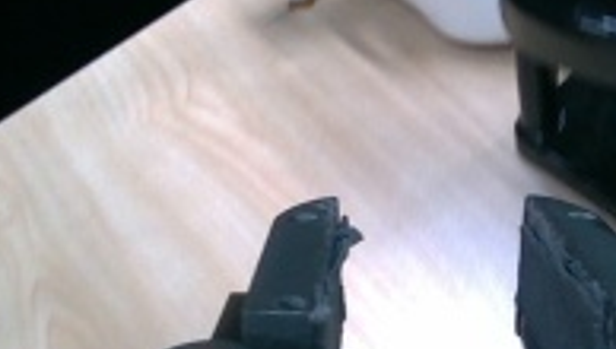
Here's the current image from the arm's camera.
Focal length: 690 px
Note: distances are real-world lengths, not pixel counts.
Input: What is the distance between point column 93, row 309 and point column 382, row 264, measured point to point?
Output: 14.0 cm
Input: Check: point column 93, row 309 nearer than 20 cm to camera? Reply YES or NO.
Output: NO
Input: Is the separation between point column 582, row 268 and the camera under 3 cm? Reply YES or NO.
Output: NO
